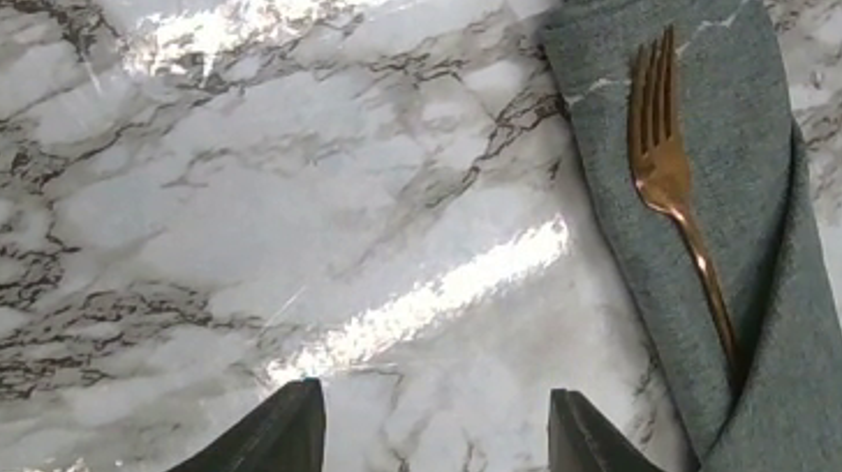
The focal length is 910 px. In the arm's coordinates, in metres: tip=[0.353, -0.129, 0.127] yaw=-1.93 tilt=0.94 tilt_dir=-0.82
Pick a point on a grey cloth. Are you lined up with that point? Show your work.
Grey cloth: at (783, 447)
Where the gripper would land if it went straight down: (230, 342)
Error right in the image ~ 0.195 m
Error up in the image ~ -0.048 m
Image right, in the arm's axes = (cos(yaw), sin(yaw)) = (cos(-1.93), sin(-1.93)) = (-0.352, -0.936)
Image up, in the arm's axes = (-sin(yaw), cos(yaw)) = (0.936, -0.352)
Move = error right * image right + error up * image up = 0.195 * (-0.352, -0.936) + (-0.048) * (0.936, -0.352) = (-0.114, -0.166) m
Goal = tip + move = (0.353, -0.129) + (-0.114, -0.166) = (0.239, -0.295) m
Distance to move = sqrt((-0.114)**2 + (-0.166)**2) = 0.201 m
Lined up (within 0.02 m)? 0.201 >= 0.02, so no
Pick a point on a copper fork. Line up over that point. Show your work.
Copper fork: at (655, 139)
Where the gripper would land if it went straight down: (230, 342)
Error right in the image ~ 0.137 m
Error up in the image ~ 0.060 m
Image right, in the arm's axes = (cos(yaw), sin(yaw)) = (cos(-1.93), sin(-1.93)) = (-0.352, -0.936)
Image up, in the arm's axes = (-sin(yaw), cos(yaw)) = (0.936, -0.352)
Move = error right * image right + error up * image up = 0.137 * (-0.352, -0.936) + 0.060 * (0.936, -0.352) = (0.008, -0.149) m
Goal = tip + move = (0.353, -0.129) + (0.008, -0.149) = (0.361, -0.278) m
Distance to move = sqrt(0.008**2 + (-0.149)**2) = 0.149 m
Lined up already (within 0.02 m)? 0.149 >= 0.02, so no
